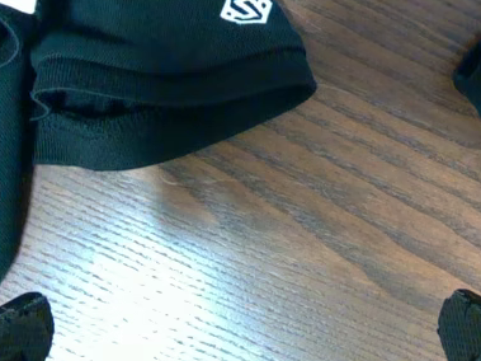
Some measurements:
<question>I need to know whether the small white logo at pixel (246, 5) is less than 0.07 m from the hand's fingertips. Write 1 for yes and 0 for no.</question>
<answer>0</answer>
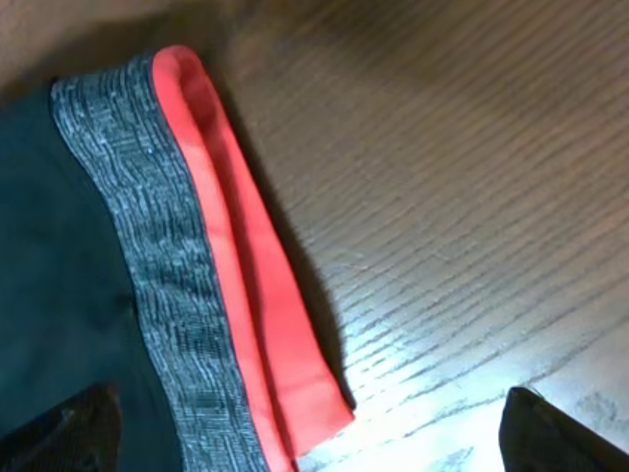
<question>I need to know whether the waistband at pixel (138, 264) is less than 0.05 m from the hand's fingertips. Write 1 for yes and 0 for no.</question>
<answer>0</answer>
